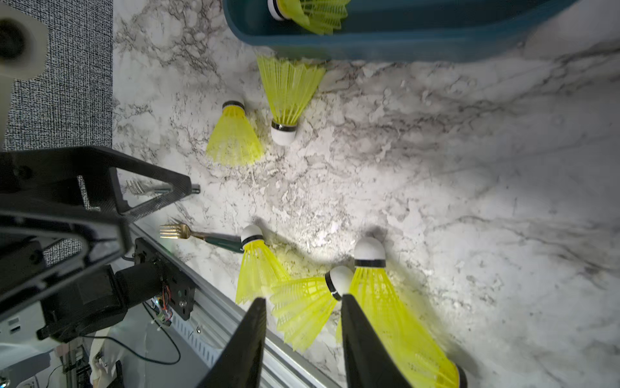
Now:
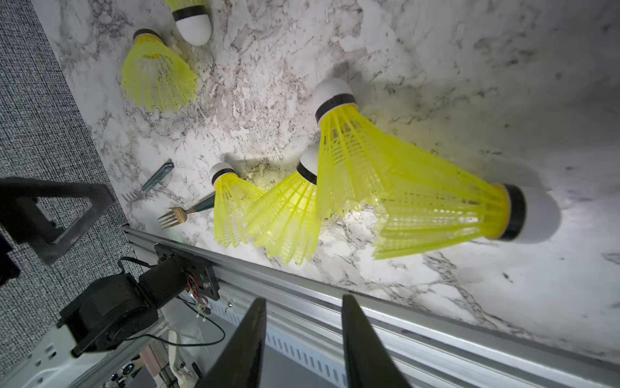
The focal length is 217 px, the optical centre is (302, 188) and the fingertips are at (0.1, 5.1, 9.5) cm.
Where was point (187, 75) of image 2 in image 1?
[255, 147]
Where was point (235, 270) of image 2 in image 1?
[215, 301]
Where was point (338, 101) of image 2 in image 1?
[377, 263]
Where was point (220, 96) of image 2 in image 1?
[277, 179]
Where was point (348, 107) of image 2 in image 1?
[382, 270]
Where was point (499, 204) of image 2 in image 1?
[451, 382]
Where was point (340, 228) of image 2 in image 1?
[334, 325]
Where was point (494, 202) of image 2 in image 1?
[448, 379]
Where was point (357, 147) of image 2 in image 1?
[382, 304]
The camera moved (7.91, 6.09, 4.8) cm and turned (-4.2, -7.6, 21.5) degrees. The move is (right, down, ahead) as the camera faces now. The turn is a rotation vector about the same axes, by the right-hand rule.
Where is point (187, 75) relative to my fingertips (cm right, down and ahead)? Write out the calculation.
In image 1: (255, 147)
Lens distortion: small
Without the rotation = (255, 147) rotated by (4.2, 7.6, -21.5) degrees = (269, 147)
Disparity in x = 269 - 187 = 82 px
Pixels from centre = 269 - 302 = -33 px
Depth = (focal length × move right - pixels from centre × move ahead) / disparity = (217 × 7.91 - (-33) × 4.8) / 82 = (1716.47 - (-158.4)) / 82 = 1874.87 / 82 = 22.9 cm
Right of the camera ≈ -12.0 cm
Down from the camera ≈ -11.1 cm
From the fingertips = (right, down, depth) - fingertips = (-12.0, -11.1, 22.9) - (0.1, 5.1, 9.5) = (-12.1, -16.2, 13.4) cm
Between the fingers? no
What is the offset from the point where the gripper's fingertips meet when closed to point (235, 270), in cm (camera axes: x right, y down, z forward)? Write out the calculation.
In image 1: (215, 301)
Lens distortion: small
Without the rotation = (215, 301) rotated by (4.2, 7.6, -21.5) degrees = (290, 296)
Disparity in x = 290 - 235 = 55 px
Pixels from centre = 290 - 302 = -12 px
Depth = (focal length × move right - pixels from centre × move ahead) / disparity = (217 × 7.91 - (-12) × 4.8) / 55 = (1716.47 - (-57.6)) / 55 = 1774.07 / 55 = 32.3 cm
Right of the camera ≈ -10.0 cm
Down from the camera ≈ 11.4 cm
From the fingertips = (right, down, depth) - fingertips = (-10.0, 11.4, 32.3) - (0.1, 5.1, 9.5) = (-10.1, 6.3, 22.8) cm
Between the fingers? no
